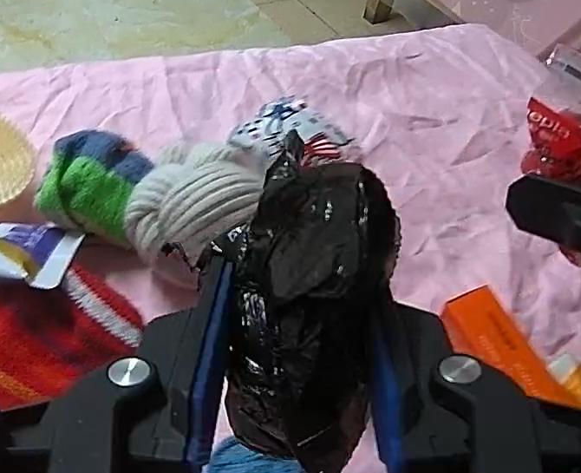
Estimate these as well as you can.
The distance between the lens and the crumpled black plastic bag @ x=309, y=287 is 10 centimeters.
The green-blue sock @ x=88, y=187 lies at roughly 22 centimeters from the camera.
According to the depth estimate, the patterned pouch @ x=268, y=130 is 26 centimeters from the camera.
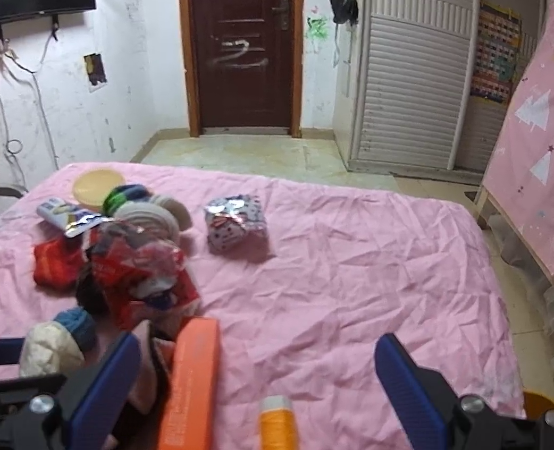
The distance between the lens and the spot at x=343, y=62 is 202 centimeters.
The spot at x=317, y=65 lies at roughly 229 centimeters from the camera.
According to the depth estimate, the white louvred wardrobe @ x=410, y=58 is 167 centimeters from the camera.
